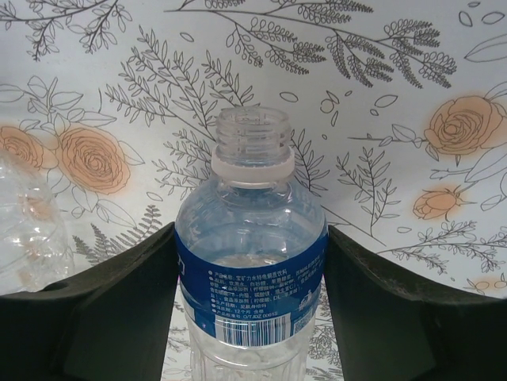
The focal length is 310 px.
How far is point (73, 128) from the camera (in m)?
0.152
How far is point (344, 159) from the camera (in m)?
0.144
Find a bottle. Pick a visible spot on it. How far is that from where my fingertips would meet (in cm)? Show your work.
Where the fingertips would meet: at (251, 229), depth ≈ 14.9 cm
Bottle: at (252, 228), depth ≈ 11.5 cm
Forward = object depth - fingertip depth = 11.5 - 14.9 = -3.4 cm
Right of the fingertips ≈ 0.1 cm
Down from the fingertips ≈ -0.5 cm
Straight-line distance = sqrt(forward^2 + right^2 + down^2) = sqrt((-3.4)^2 + 0.1^2 + (-0.5)^2) = 3.4 cm
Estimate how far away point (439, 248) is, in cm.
16.5
